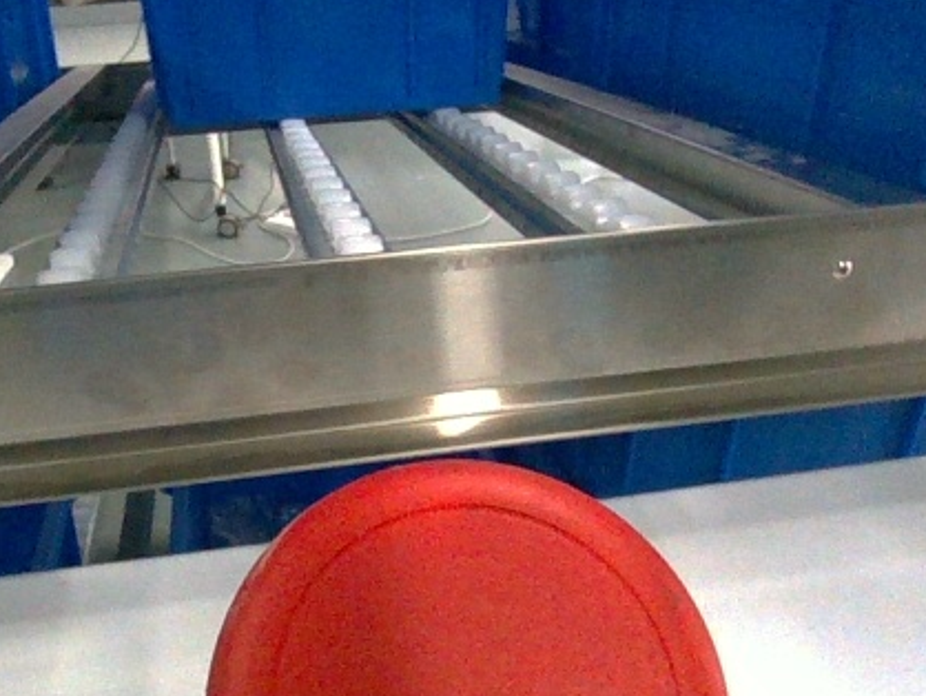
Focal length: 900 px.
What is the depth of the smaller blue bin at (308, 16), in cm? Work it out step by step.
True size: about 31.5 cm
Edges: (148, 26), (506, 5)
Size in pixels = sqrt((506 - 148)^2 + (26 - 5)^2) = 359 px
Distance from the camera = focal length * true size / size in pixels = 900 * 31.5 / 359 = 79.0 cm
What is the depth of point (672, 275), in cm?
39.0
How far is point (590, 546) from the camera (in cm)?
6.8
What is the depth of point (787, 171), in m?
0.46
